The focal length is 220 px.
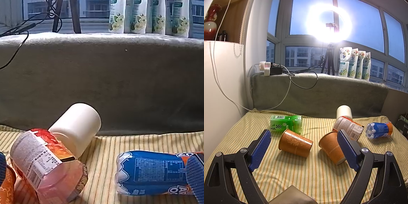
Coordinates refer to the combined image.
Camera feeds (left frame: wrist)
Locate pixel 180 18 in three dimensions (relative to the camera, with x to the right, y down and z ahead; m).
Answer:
(0.230, -0.239, 0.574)

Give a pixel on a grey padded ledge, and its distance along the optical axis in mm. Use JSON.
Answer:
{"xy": [78, 76], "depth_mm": 468}

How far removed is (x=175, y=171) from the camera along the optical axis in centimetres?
26.5

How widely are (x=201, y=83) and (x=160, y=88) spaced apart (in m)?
0.098

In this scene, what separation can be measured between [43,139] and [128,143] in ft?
0.602

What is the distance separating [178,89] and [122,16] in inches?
10.32

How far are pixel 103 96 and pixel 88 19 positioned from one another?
86.2cm

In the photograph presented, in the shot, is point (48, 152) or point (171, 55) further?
point (171, 55)

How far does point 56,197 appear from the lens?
0.263 meters

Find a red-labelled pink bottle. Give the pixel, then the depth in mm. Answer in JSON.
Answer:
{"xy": [48, 172], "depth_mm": 242}

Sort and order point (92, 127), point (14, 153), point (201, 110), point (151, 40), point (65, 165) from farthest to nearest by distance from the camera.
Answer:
1. point (201, 110)
2. point (151, 40)
3. point (92, 127)
4. point (14, 153)
5. point (65, 165)

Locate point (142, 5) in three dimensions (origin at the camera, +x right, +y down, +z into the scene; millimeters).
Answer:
(117, -272, 570)

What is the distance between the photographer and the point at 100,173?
34.7 cm

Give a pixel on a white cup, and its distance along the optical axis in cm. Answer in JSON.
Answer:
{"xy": [77, 126], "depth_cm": 36.5}

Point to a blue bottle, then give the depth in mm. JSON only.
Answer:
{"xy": [155, 177], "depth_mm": 265}

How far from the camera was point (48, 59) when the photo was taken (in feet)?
1.500

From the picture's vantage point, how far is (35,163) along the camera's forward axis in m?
0.257

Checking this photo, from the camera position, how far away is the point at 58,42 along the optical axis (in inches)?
17.63

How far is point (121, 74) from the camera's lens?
1.516ft

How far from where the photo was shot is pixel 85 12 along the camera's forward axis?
46.74 inches

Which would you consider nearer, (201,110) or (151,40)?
(151,40)
